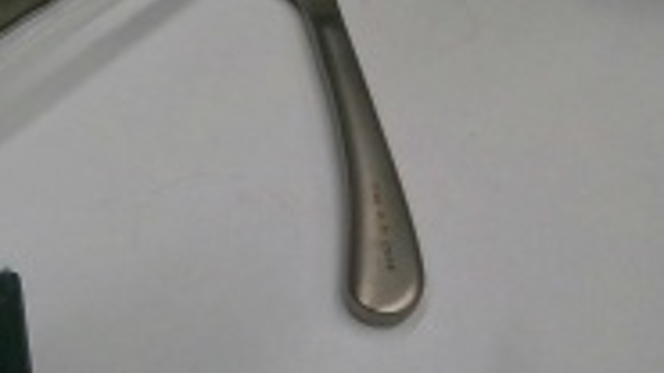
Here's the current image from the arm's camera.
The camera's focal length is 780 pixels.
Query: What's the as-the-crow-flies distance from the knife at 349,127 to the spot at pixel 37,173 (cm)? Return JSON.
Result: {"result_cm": 8.2}
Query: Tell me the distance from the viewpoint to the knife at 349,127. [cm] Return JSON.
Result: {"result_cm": 21.6}
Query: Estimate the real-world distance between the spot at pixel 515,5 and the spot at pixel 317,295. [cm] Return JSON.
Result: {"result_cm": 15.4}
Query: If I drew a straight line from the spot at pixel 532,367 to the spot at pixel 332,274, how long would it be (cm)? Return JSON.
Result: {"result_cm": 5.1}
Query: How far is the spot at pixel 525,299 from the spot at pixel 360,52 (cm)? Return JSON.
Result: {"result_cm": 10.2}
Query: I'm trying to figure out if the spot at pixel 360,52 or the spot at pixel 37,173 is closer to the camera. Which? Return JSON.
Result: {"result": "spot at pixel 37,173"}
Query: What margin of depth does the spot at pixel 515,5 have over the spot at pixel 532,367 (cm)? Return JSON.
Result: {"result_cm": 11.0}
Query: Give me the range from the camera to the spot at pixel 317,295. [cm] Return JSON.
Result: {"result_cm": 18.0}
